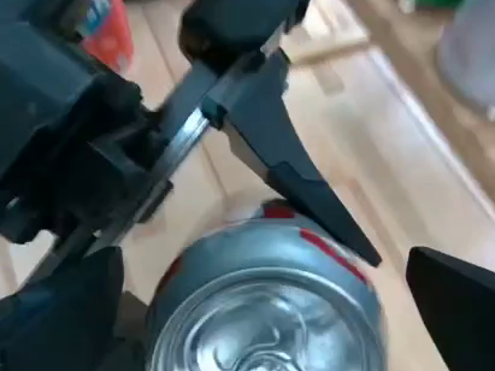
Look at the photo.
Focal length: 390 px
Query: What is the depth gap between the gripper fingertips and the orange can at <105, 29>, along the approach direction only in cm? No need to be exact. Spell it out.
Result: twenty-nine centimetres
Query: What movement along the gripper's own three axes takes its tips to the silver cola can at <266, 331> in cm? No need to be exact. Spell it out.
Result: left: zero centimetres; down: one centimetre; back: two centimetres
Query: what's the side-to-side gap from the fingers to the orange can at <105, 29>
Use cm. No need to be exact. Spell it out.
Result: left: thirteen centimetres
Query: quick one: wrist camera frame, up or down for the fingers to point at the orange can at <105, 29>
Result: up
